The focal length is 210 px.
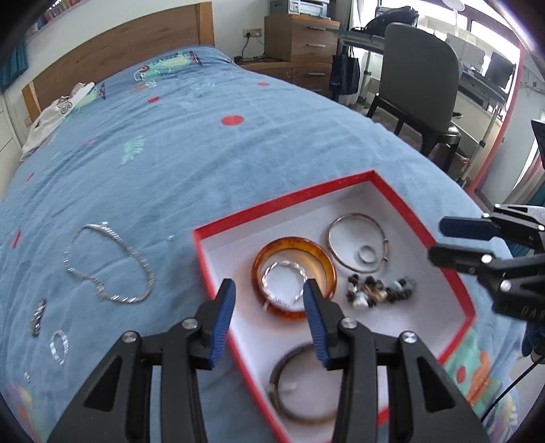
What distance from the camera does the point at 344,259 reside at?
0.192 m

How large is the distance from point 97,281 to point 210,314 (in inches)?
7.09

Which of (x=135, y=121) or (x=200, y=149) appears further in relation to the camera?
(x=135, y=121)

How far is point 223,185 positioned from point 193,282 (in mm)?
125

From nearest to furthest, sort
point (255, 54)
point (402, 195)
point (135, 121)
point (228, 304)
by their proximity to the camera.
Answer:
point (228, 304)
point (402, 195)
point (135, 121)
point (255, 54)

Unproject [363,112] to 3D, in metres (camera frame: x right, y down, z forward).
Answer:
(0.837, -1.037, 1.520)

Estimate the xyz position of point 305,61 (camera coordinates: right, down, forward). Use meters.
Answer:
(0.275, -1.293, 1.209)

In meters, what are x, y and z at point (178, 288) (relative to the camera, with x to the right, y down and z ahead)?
(-0.080, 0.052, 0.166)

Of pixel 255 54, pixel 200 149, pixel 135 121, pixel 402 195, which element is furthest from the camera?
pixel 255 54

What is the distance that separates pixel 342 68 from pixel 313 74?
279mm

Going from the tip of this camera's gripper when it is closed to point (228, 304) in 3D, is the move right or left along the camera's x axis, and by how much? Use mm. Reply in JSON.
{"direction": "left", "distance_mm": 20}

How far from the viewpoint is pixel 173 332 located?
6.7 cm

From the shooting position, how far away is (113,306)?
0.151 m

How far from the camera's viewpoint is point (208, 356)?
6.2 centimetres

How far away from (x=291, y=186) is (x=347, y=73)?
1538 millimetres

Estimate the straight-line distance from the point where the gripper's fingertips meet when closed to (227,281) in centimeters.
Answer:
3.0

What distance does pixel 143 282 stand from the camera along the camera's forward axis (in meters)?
0.168

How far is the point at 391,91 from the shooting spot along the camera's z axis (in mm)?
710

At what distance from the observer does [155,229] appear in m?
0.204

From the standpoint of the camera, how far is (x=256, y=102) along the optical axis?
422 millimetres

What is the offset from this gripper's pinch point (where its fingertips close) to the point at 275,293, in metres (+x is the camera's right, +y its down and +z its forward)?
(0.005, 0.020, 0.043)

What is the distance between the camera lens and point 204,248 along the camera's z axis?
0.588ft

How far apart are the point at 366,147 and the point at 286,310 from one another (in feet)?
0.935

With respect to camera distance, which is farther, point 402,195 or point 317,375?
point 402,195

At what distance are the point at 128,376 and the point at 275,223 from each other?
6.92 inches

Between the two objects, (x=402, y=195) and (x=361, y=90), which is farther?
(x=361, y=90)

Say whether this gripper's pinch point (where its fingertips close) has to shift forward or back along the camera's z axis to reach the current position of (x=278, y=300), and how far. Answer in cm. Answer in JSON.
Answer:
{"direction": "forward", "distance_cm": 3.8}
